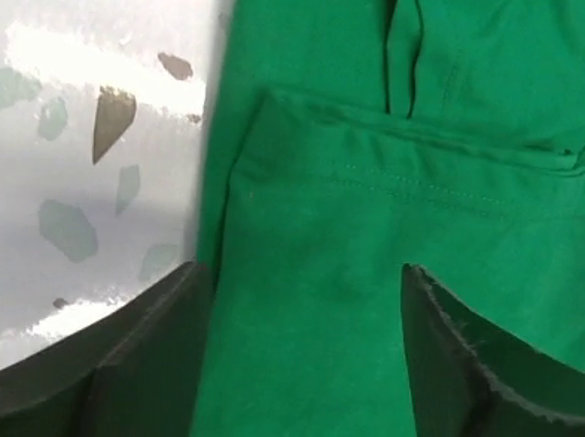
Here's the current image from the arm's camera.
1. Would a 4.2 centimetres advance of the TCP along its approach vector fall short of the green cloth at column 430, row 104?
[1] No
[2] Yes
[2]
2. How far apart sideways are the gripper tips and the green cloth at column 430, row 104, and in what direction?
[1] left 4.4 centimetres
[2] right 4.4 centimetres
[2]
